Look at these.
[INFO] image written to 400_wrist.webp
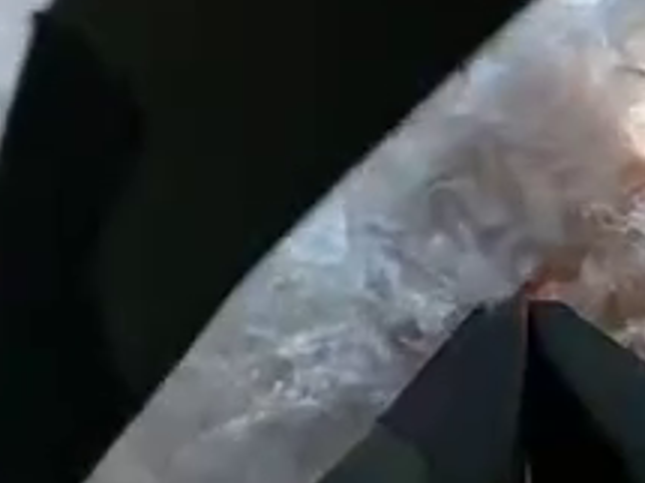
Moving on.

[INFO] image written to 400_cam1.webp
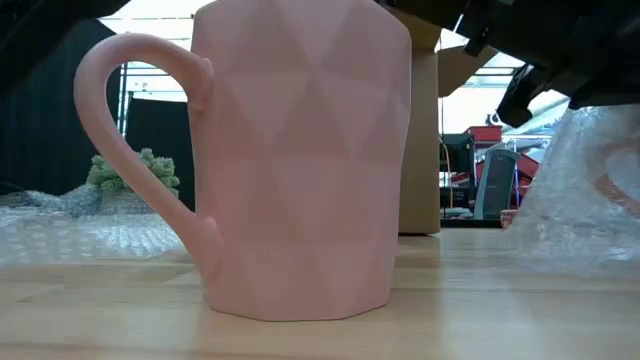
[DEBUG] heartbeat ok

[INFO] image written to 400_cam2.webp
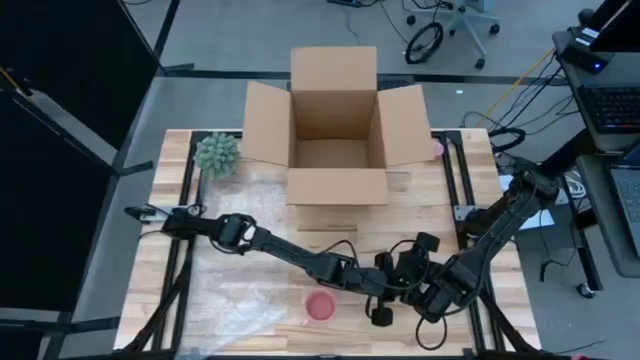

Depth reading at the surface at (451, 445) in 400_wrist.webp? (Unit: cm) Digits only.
7.1

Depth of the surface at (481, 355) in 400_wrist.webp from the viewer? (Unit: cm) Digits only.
8.9

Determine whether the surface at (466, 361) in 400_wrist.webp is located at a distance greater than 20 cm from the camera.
No.

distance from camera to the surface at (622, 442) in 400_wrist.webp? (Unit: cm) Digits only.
7.1

